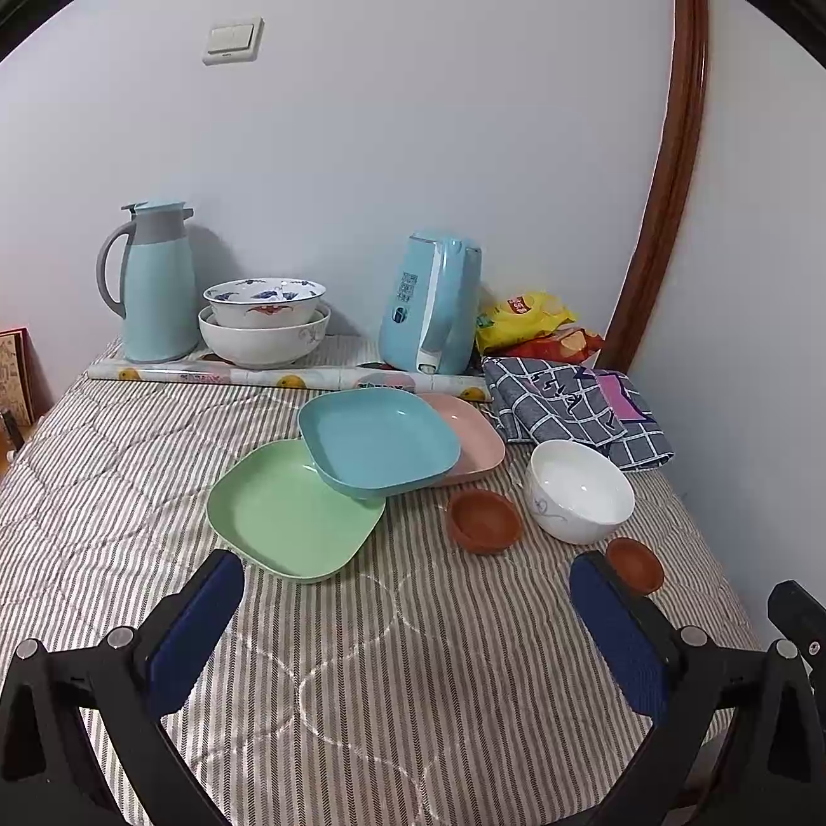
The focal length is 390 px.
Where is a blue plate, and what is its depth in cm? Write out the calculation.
Pixel: (380, 439)
Edges: (311, 458), (444, 420)
Size in pixels = sqrt((444 - 311)^2 + (458 - 420)^2) = 138 px
Real size: about 13.8 cm
Distance from the camera = focal length * real size / size in pixels = 390 * 13.8 / 138 = 39.0 cm
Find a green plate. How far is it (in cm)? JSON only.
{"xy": [288, 509], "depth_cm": 34.2}
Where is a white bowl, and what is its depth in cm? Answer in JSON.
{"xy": [580, 490], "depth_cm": 40.2}
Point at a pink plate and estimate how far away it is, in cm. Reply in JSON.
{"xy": [472, 431], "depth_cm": 46.9}
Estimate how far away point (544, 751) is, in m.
0.205
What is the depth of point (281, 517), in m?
0.334
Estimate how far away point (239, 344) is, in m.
0.450
